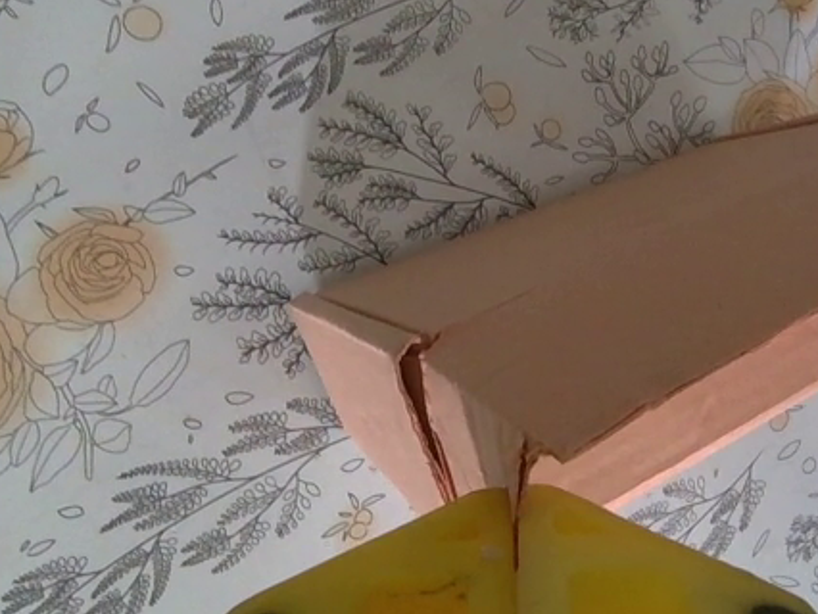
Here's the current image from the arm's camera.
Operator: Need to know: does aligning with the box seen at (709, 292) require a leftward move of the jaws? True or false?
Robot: False.
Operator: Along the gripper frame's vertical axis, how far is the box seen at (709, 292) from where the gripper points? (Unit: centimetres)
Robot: up 1.1
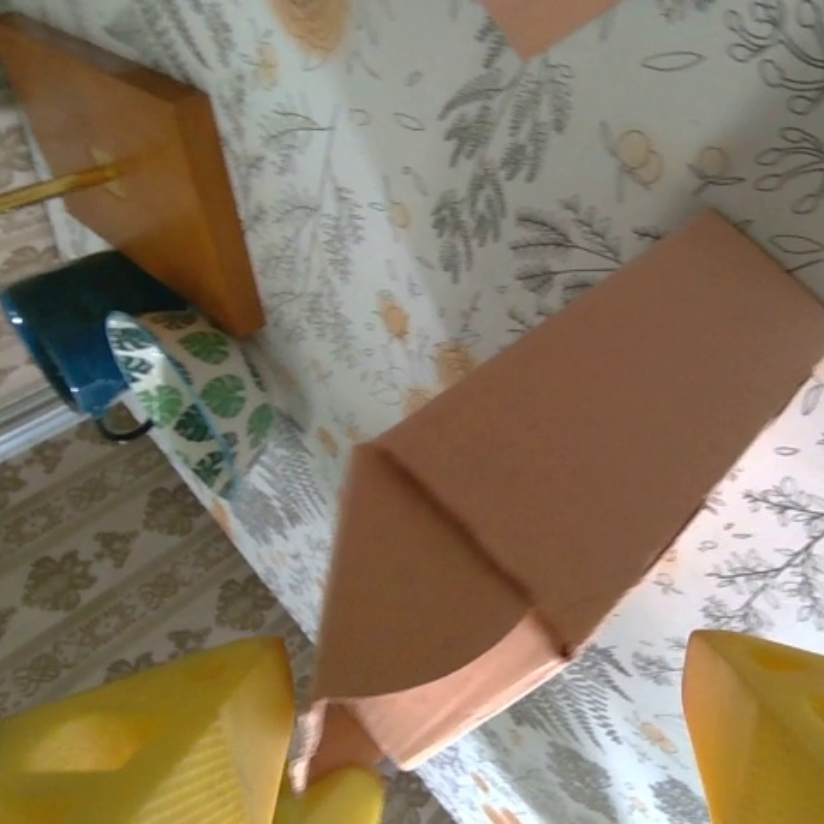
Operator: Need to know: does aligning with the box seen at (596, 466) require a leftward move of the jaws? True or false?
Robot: False.
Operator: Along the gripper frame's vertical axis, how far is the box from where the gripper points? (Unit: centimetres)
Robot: up 1.9
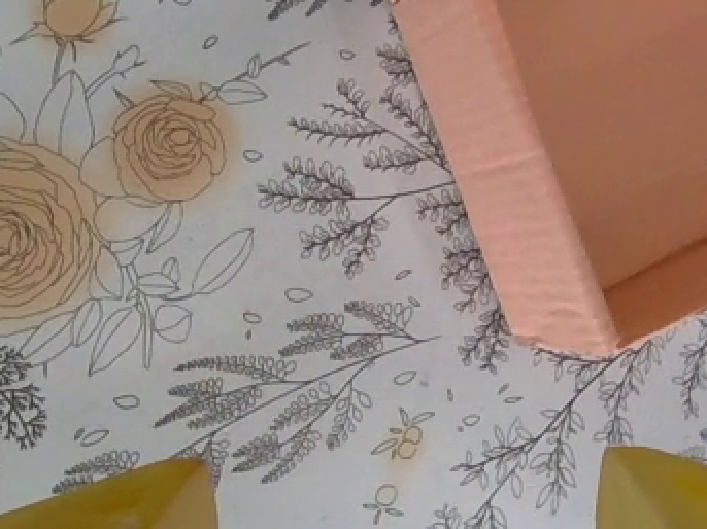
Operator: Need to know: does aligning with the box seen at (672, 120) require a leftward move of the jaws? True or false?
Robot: False.
